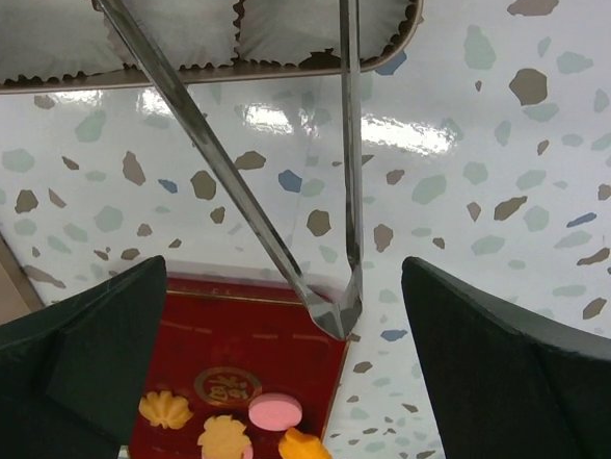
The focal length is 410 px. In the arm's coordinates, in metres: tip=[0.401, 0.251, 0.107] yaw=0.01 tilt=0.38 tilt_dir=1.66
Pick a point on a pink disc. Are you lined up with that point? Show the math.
Pink disc: at (272, 411)
Where the gripper would land: (289, 171)
Gap right in the picture: about -0.013 m
Gap up in the picture: about -0.215 m
Picture right, in the arm's axes = (cos(yaw), sin(yaw)) = (cos(0.01), sin(0.01)) = (1.000, 0.010)
Picture up, in the arm's axes = (-sin(yaw), cos(yaw)) = (-0.010, 1.000)
Move = gap right * picture right + gap up * picture up = -0.013 * (1.000, 0.010) + (-0.215) * (-0.010, 1.000) = (-0.011, -0.215) m
Goal = tip + move = (0.401, 0.251) + (-0.011, -0.215) = (0.390, 0.036) m
Distance to move = sqrt((-0.011)^2 + (-0.215)^2) = 0.215 m
Lined up (within 0.02 m)? 0.215 >= 0.02, so no
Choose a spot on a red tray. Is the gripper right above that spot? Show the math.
Red tray: at (233, 341)
Where the gripper would land: (289, 171)
Gap right in the picture: about -0.041 m
Gap up in the picture: about -0.139 m
Picture right, in the arm's axes = (cos(yaw), sin(yaw)) = (cos(0.01), sin(0.01)) = (1.000, 0.010)
Picture up, in the arm's axes = (-sin(yaw), cos(yaw)) = (-0.010, 1.000)
Move = gap right * picture right + gap up * picture up = -0.041 * (1.000, 0.010) + (-0.139) * (-0.010, 1.000) = (-0.040, -0.139) m
Goal = tip + move = (0.401, 0.251) + (-0.040, -0.139) = (0.361, 0.112) m
Distance to move = sqrt((-0.040)^2 + (-0.139)^2) = 0.145 m
Lined up (within 0.02 m)? 0.145 >= 0.02, so no
